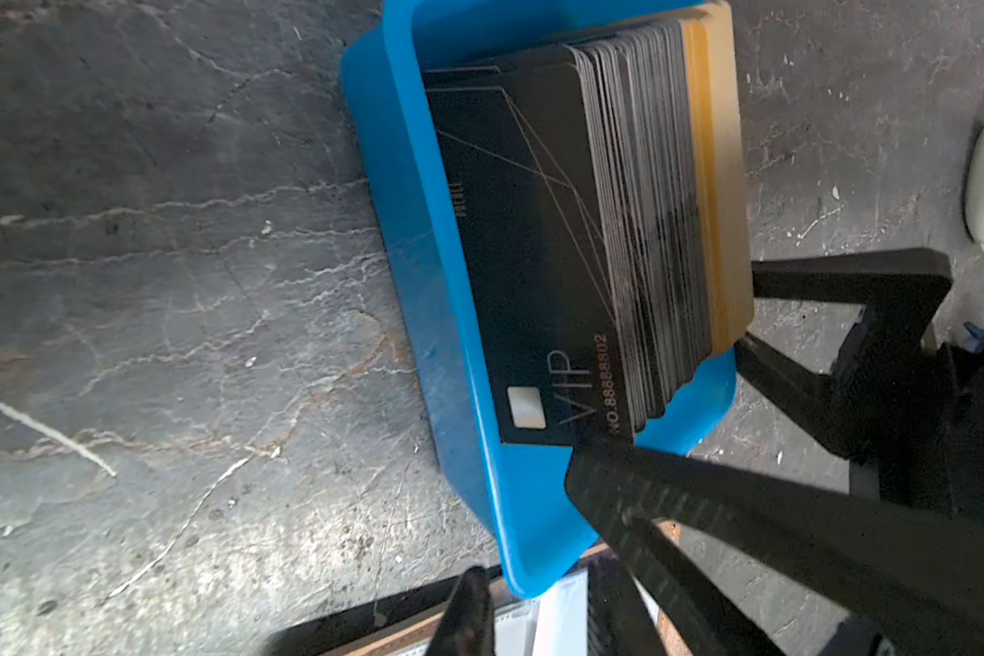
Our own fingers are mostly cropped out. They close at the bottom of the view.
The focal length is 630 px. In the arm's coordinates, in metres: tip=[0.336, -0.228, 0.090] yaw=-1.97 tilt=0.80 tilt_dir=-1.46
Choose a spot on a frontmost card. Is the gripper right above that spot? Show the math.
Frontmost card: at (512, 136)
Spot straight below the gripper: (321, 449)
Offset right in the image ≈ 0.028 m
Offset up in the image ≈ 0.069 m
Image right, in the arm's axes = (cos(yaw), sin(yaw)) = (cos(-1.97), sin(-1.97)) = (-0.389, -0.921)
Image up, in the arm's axes = (-sin(yaw), cos(yaw)) = (0.921, -0.389)
Move = offset right · image right + offset up · image up = 0.028 · (-0.389, -0.921) + 0.069 · (0.921, -0.389) = (0.053, -0.053) m
New position = tip + move = (0.336, -0.228) + (0.053, -0.053) = (0.389, -0.281) m
Distance to move = √(0.053² + (-0.053)²) = 0.075 m
Lined up (within 0.02 m)? 0.075 ≥ 0.02, so no
